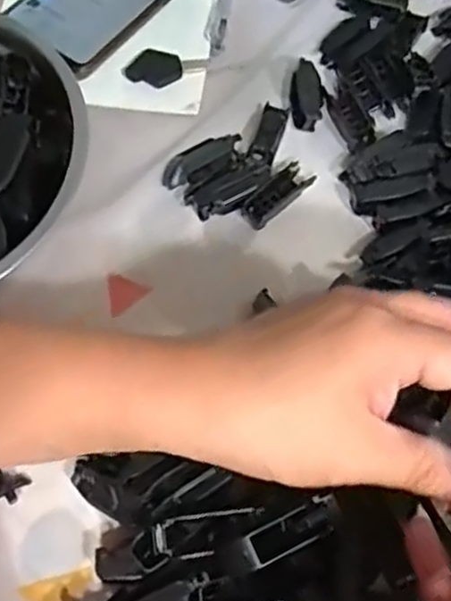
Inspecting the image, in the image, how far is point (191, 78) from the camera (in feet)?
1.470

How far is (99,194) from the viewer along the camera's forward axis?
40.4cm

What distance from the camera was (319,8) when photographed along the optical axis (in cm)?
48.2

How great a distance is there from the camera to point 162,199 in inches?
16.28

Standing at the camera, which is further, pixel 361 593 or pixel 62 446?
pixel 361 593

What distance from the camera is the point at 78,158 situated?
0.358 m

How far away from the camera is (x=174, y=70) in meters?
0.448

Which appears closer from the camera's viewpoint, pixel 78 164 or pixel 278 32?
pixel 78 164

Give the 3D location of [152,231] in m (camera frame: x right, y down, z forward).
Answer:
(-0.043, -0.041, 0.410)

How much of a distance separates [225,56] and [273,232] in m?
0.137

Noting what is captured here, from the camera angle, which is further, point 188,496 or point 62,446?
point 188,496

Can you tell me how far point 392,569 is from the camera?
1.057 feet

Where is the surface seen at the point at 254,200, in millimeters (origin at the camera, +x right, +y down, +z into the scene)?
(18, -60, 408)

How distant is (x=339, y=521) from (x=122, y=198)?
0.215 meters

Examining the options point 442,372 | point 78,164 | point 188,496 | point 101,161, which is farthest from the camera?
point 101,161

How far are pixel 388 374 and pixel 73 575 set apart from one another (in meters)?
0.194

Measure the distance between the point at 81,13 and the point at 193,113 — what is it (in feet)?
0.341

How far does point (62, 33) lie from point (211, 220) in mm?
163

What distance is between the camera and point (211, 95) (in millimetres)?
445

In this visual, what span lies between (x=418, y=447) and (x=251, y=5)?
1.154 ft

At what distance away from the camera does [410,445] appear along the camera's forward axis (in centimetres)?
24.7

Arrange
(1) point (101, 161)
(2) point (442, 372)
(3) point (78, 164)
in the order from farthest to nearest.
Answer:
(1) point (101, 161)
(3) point (78, 164)
(2) point (442, 372)

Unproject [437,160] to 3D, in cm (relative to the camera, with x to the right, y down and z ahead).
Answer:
(13.1, -8.7, 42.0)
